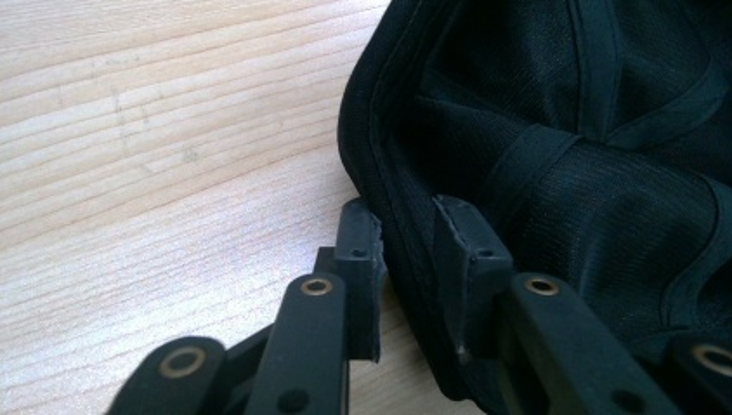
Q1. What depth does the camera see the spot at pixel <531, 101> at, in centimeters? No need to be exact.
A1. 12

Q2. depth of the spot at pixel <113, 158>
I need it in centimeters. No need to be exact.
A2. 13

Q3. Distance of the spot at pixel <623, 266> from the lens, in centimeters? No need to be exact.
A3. 10

